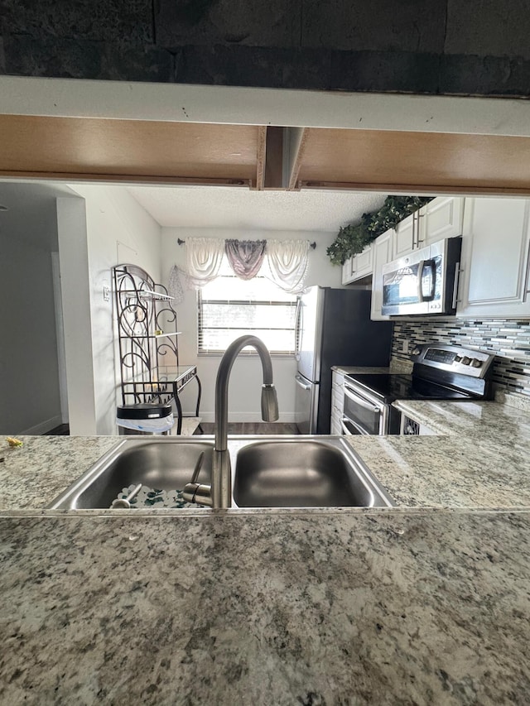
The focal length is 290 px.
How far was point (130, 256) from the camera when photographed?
2.72 meters

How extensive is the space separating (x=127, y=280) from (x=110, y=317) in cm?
47

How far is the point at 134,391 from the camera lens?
8.38ft

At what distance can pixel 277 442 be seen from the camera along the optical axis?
1060 millimetres

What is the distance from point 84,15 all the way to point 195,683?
0.71m

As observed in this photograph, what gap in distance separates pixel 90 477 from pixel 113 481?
0.43ft

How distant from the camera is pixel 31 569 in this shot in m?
0.40

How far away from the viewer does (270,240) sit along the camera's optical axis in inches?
142

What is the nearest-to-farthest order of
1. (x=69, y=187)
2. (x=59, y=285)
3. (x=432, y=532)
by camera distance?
(x=432, y=532), (x=69, y=187), (x=59, y=285)

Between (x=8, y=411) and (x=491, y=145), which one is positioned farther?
(x=8, y=411)

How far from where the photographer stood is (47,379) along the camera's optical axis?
3.63m

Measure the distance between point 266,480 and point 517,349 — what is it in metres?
1.50

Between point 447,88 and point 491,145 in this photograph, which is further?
point 491,145

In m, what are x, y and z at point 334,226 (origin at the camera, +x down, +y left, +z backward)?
(-1.49, -0.81, -3.46)

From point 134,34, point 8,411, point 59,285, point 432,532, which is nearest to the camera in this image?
point 134,34

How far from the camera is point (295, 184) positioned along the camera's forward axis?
0.67 metres

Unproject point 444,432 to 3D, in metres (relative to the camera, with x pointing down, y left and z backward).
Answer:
(0.31, -0.69, -1.14)

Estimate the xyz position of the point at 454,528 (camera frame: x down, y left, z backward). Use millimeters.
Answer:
(290, -312, -487)

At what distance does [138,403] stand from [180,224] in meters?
2.20

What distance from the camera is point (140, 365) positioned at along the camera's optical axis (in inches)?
116

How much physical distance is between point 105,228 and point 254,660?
263 centimetres

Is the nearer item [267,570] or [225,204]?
[267,570]

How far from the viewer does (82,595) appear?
14.4 inches
